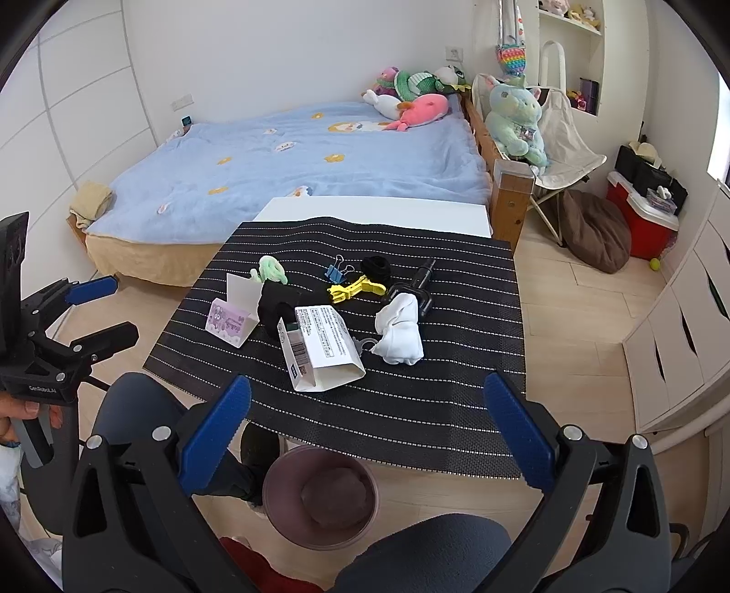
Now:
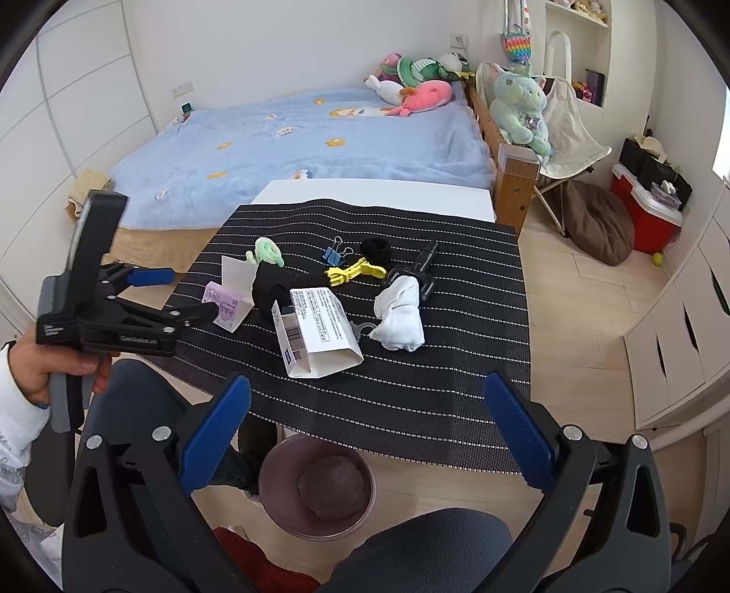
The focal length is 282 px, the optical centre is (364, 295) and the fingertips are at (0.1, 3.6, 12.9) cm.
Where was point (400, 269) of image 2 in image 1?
[399, 286]
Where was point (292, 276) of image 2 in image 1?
[296, 293]
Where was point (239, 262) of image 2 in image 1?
[244, 279]
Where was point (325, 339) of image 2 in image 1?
[329, 355]
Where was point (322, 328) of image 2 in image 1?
[326, 344]
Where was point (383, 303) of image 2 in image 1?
[383, 319]
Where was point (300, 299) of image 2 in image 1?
[305, 317]
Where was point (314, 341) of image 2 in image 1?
[319, 356]
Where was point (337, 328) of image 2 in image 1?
[341, 344]
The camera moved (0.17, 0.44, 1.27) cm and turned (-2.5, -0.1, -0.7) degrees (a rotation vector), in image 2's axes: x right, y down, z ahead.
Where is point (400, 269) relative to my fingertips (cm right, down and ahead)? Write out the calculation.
Match in image 1: (399, 286)
Lens distortion: small
With the camera's turn undone = (399, 286) rotated by (2.5, 0.1, 0.7) degrees = (400, 274)
Parallax in y = 274 - 269 = 5 px, too small to triangulate
Estimated depth ≈ 28.6 cm
Right of the camera = (x - centre x) · depth / focal length = (400 - 364) · 28.6 / 282 = 3.7 cm
Down from the camera = (y - centre y) · depth / focal length = (269 - 295) · 28.6 / 282 = -2.6 cm
Offset = (right, down, depth) - fingertips = (3.7, -2.6, 28.6) - (0.1, 3.6, 12.9) = (3.6, -6.2, 15.7) cm
Between the fingers? no
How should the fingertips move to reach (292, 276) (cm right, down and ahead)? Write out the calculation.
Match in image 1: (296, 293)
Lens distortion: small
With the camera's turn undone = (296, 293) rotated by (2.5, 0.1, 0.7) degrees = (297, 280)
Parallax in x = 297 - 292 = 5 px, too small to triangulate
Estimated depth ≈ 25.4 cm
Right of the camera ≈ -6.7 cm
Down from the camera ≈ -1.8 cm
Offset = (right, down, depth) - fingertips = (-6.7, -1.8, 25.4) - (0.1, 3.6, 12.9) = (-6.8, -5.4, 12.5) cm
Between the fingers? no
